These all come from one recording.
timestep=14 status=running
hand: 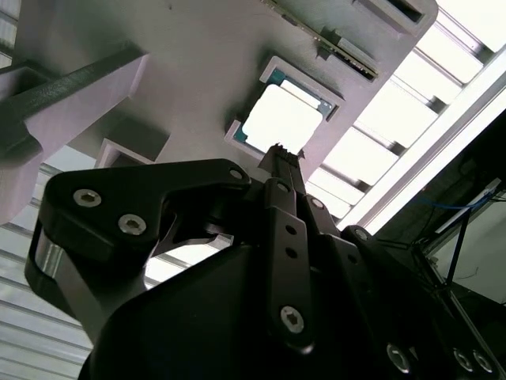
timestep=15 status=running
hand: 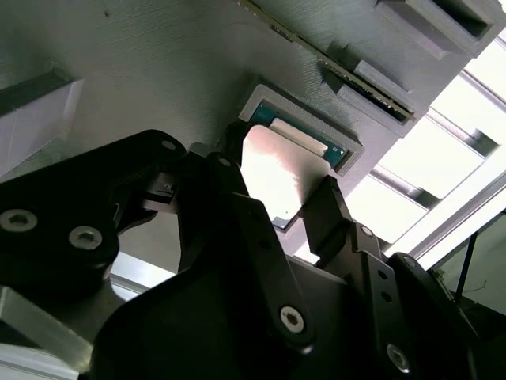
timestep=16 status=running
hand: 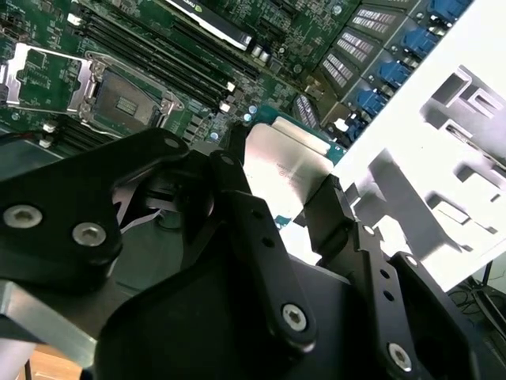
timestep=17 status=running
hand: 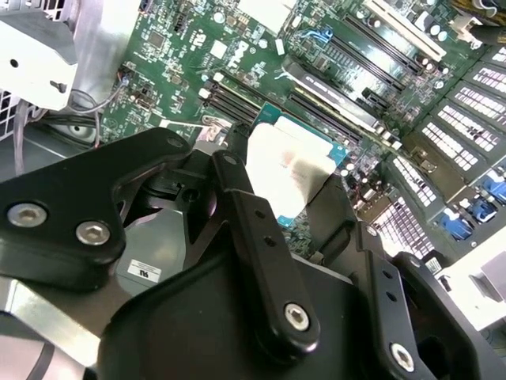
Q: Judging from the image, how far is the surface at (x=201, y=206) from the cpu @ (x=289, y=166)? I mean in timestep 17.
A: 51mm
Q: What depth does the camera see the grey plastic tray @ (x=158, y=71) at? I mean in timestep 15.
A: Somewhere near 130mm.
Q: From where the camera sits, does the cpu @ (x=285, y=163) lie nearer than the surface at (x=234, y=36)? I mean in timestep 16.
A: yes
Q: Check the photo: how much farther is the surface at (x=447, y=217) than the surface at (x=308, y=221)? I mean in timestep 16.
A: Close to 244mm.
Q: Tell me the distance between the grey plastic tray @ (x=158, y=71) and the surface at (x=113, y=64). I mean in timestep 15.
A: 19mm or so.
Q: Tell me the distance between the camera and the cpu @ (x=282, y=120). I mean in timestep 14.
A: Somewhere near 202mm.
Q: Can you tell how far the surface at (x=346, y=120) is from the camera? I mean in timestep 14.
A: Somewhere near 216mm.
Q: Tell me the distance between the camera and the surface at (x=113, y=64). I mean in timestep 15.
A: I'd say 129mm.
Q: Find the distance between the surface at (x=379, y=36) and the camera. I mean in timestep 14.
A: Maybe 188mm.
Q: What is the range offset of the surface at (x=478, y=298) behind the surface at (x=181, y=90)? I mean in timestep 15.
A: I'd say 1169mm.
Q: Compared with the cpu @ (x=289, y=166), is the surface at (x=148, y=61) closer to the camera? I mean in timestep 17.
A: no
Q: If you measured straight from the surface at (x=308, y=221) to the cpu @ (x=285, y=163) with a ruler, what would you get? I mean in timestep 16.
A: 30mm or so.
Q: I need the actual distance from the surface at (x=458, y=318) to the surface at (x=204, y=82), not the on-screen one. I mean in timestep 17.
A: The distance is about 275mm.
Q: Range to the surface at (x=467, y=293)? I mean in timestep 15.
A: Somewhere near 1282mm.
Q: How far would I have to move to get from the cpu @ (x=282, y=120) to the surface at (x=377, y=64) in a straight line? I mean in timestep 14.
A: About 69mm apart.
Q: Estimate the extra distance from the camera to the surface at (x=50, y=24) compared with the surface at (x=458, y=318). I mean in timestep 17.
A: My estimate is 145mm.
